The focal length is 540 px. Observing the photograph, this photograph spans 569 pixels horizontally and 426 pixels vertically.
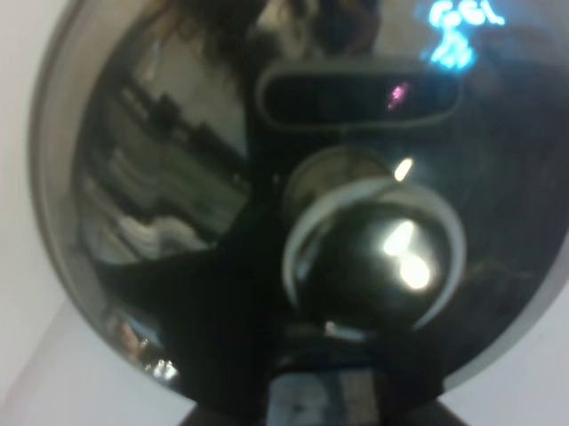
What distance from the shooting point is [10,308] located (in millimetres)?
426
